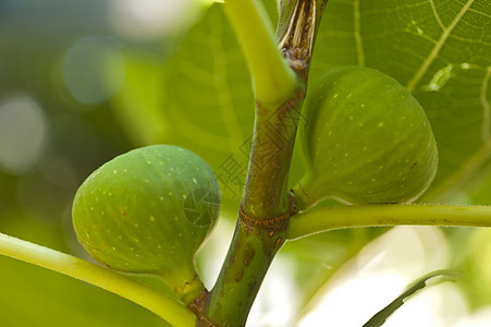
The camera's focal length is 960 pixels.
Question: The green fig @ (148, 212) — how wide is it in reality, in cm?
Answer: around 3.5 cm

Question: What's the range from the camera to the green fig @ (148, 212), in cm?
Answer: around 22.2 cm

